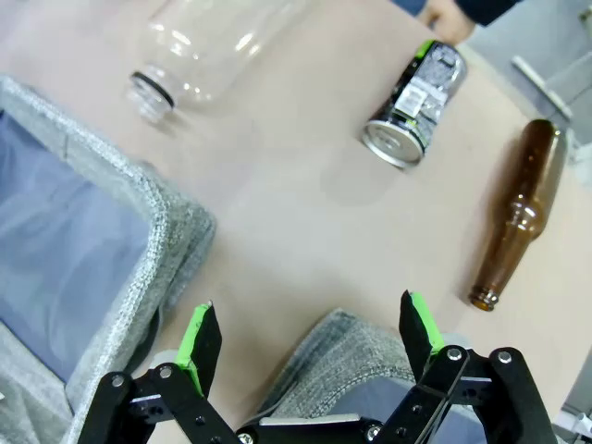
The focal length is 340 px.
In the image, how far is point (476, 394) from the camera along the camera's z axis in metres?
0.09

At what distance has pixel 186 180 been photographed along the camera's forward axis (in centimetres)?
19.8

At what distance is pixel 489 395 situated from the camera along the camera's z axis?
85 millimetres

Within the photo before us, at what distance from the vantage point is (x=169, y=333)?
187mm

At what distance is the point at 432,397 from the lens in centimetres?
7.7

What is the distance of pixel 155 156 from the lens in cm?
20.2

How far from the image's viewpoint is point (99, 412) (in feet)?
0.26

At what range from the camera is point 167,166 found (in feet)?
0.66
